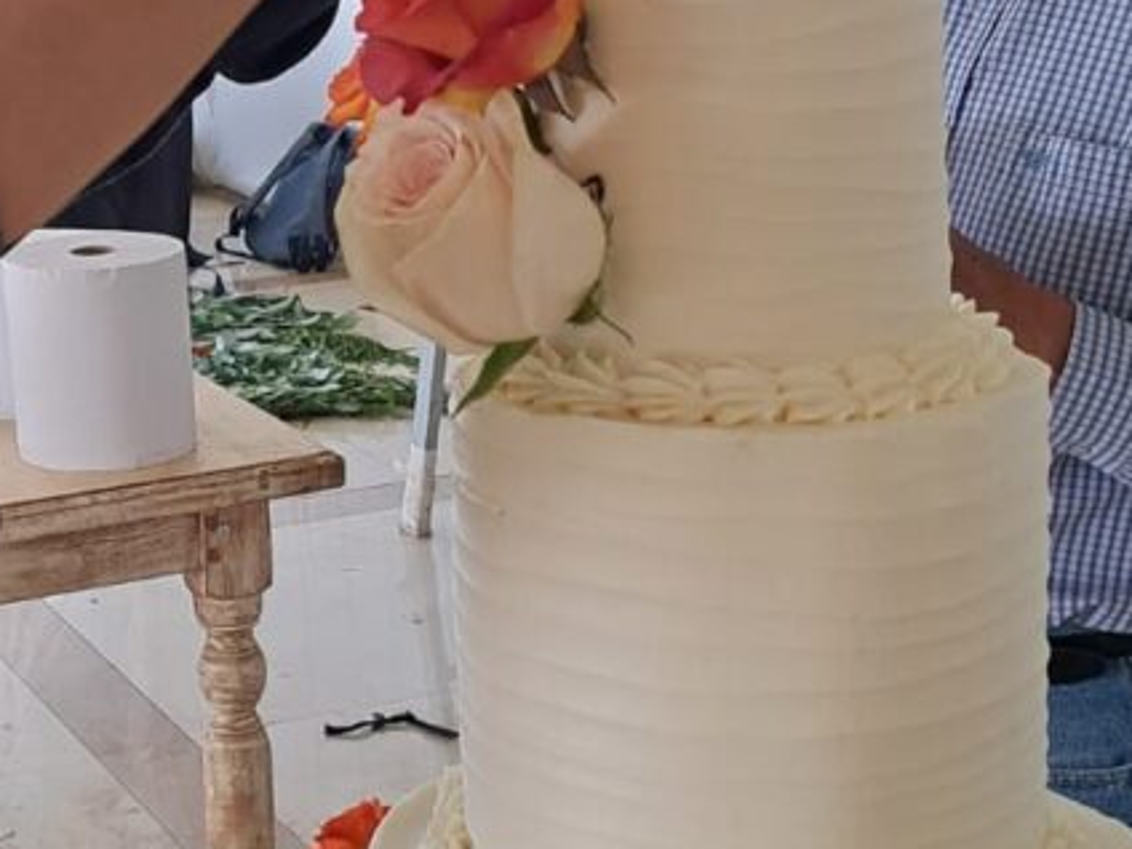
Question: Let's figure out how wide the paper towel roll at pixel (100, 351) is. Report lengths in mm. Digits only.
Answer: 160

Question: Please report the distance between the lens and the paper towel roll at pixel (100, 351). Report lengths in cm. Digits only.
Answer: 244.5

